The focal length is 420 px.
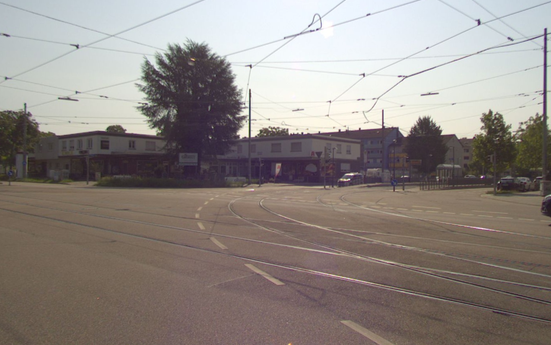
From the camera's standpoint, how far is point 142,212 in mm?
15914

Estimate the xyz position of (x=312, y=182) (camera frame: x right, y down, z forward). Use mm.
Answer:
(5688, 1480, 63776)

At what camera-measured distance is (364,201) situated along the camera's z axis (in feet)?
84.1

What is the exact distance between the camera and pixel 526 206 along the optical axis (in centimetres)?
2220

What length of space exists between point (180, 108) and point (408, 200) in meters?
34.7

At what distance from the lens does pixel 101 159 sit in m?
63.6

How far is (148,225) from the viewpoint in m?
12.2

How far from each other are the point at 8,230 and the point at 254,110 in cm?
4210

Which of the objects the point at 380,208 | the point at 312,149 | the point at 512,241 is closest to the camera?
the point at 512,241

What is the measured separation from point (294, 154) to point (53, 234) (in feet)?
178

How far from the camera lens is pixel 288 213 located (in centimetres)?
1596

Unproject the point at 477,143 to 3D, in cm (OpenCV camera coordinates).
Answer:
(1831, -257, 3751)

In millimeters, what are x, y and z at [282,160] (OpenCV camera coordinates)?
(1146, -1809, 65121)

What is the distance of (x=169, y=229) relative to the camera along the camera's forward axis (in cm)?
1127

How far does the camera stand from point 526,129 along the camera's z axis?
168 ft

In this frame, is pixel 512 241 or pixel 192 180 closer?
pixel 512 241

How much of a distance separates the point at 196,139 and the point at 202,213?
138 ft

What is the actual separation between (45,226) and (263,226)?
6.02 m

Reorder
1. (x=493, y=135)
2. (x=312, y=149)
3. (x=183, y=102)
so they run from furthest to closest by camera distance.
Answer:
1. (x=312, y=149)
2. (x=183, y=102)
3. (x=493, y=135)

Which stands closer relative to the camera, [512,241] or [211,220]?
[512,241]

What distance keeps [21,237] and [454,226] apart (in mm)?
11709

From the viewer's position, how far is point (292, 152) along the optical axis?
210ft

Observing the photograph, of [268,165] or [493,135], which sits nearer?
[493,135]
